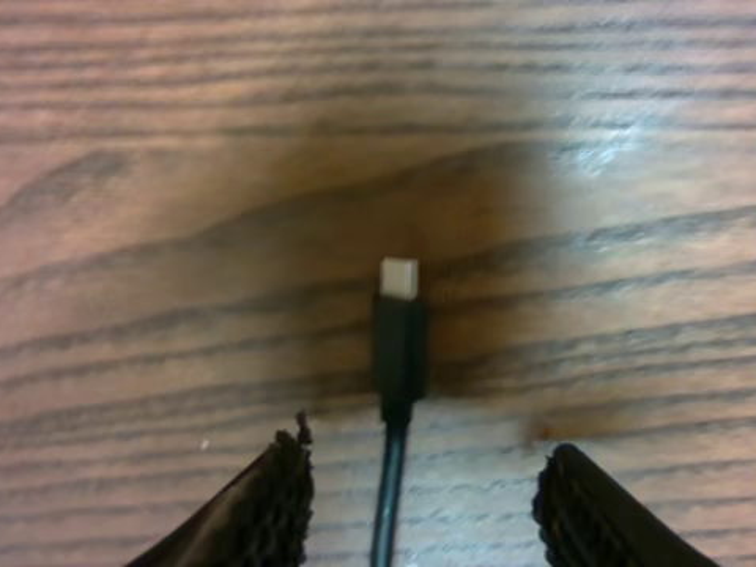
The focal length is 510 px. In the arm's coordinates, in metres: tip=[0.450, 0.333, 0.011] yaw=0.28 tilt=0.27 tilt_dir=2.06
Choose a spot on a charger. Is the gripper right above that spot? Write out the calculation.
Charger: at (397, 339)
Spot straight below the gripper: (440, 436)
Gap right in the image ≈ -0.008 m
Gap up in the image ≈ 0.022 m
Image right, in the arm's axes = (cos(yaw), sin(yaw)) = (cos(0.28), sin(0.28)) = (0.961, 0.276)
Image up, in the arm's axes = (-sin(yaw), cos(yaw)) = (-0.276, 0.961)
Move = gap right · image right + gap up · image up = -0.008 · (0.961, 0.276) + 0.022 · (-0.276, 0.961) = (-0.014, 0.019) m
New position = tip + move = (0.450, 0.333) + (-0.014, 0.019) = (0.436, 0.352) m
Distance to move = √((-0.014)² + 0.019²) = 0.024 m
Lined up (within 0.02 m)? 0.024 ≥ 0.02, so no
